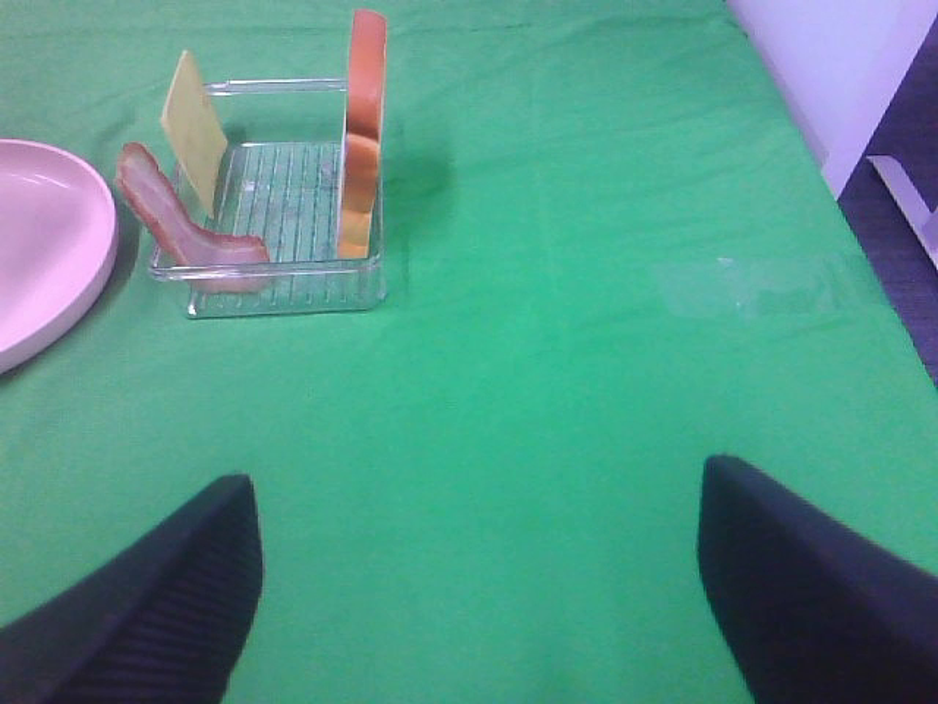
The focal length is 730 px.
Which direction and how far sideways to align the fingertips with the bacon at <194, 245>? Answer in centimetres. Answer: 16.0 centimetres to the left
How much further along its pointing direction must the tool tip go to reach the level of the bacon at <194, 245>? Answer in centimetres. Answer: 33.8 centimetres
